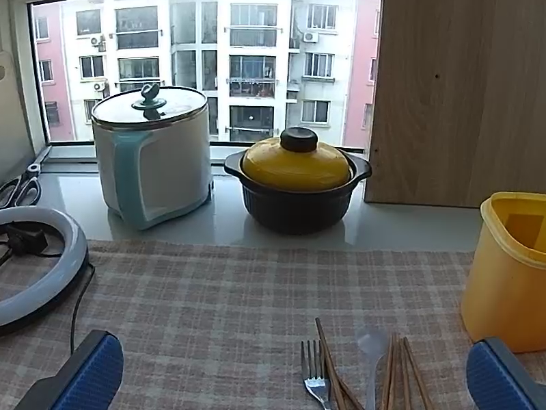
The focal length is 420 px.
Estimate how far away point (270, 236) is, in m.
0.56
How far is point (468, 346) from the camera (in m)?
0.41
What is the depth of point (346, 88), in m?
0.70
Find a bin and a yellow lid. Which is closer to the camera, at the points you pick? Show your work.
Bin: pixel (544, 228), depth ≈ 41.8 cm
Yellow lid: pixel (294, 161), depth ≈ 53.6 cm
Compare the depths: 41.8 < 53.6
Closer: bin
